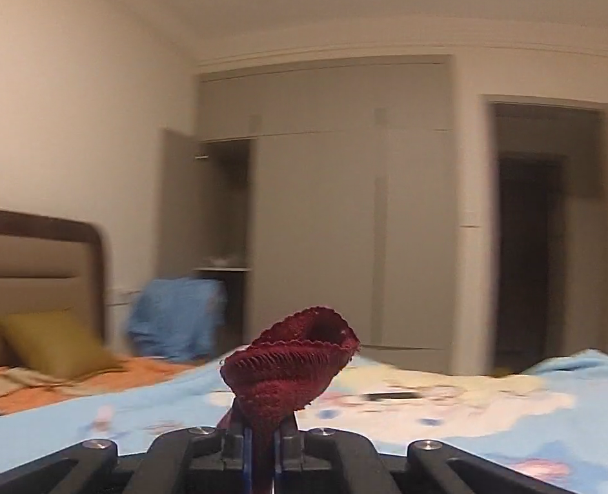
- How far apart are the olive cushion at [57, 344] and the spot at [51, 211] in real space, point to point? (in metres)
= 0.79
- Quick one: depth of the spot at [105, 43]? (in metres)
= 2.33
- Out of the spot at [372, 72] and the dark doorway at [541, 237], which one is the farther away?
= dark doorway at [541, 237]
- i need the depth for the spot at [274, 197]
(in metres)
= 3.03
